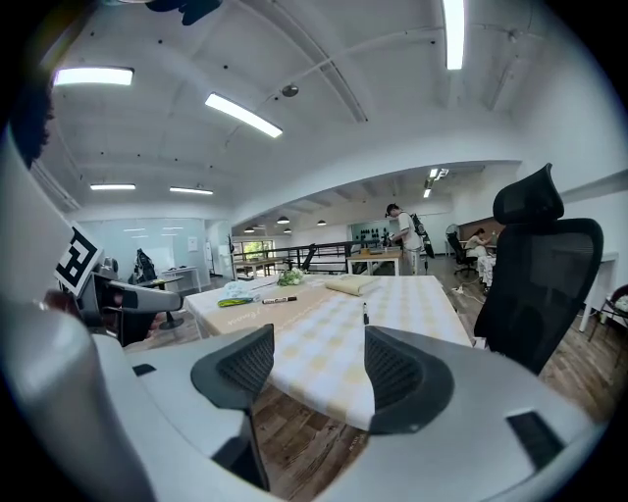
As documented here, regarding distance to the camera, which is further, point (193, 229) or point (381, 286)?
point (193, 229)

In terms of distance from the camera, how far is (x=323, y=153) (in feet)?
10.06

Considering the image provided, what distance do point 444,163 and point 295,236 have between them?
4857mm

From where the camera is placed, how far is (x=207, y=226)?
4991 millimetres

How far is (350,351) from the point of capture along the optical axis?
27.8cm

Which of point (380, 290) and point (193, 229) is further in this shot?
point (193, 229)

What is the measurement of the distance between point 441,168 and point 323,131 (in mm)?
2691

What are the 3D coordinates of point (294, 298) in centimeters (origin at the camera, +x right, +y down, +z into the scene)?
(-9.8, 19.3, 63.8)

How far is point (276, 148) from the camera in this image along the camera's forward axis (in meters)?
3.43

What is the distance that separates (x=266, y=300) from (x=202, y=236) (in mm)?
5547

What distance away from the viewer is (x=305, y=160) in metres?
3.34

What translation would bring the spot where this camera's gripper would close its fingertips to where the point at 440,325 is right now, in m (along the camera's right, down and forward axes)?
(0.324, 0.128, 0.190)

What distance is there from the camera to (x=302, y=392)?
0.612ft

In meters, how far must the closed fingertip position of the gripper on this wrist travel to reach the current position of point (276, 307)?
0.51

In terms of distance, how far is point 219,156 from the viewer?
320.1 cm

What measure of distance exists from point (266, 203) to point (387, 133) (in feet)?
11.91

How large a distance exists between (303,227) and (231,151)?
348.0cm

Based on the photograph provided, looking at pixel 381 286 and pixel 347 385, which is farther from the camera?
pixel 381 286

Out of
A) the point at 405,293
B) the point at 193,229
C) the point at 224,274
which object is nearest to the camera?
the point at 405,293

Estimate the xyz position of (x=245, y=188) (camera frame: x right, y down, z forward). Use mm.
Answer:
(-2552, -2377, 4774)

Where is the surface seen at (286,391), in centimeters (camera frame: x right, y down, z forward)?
(-5.3, 23.5, 19.8)

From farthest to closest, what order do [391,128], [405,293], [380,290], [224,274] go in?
[224,274] > [391,128] > [380,290] > [405,293]

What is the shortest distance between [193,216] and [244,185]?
2.09 m

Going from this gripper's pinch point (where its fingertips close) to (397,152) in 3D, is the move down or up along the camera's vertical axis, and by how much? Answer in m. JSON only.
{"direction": "up", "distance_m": 1.977}

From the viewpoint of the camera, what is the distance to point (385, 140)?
2330 mm

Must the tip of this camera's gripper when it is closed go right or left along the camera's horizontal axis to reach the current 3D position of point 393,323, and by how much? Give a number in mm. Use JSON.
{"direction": "right", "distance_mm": 217}

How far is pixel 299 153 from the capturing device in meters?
3.39
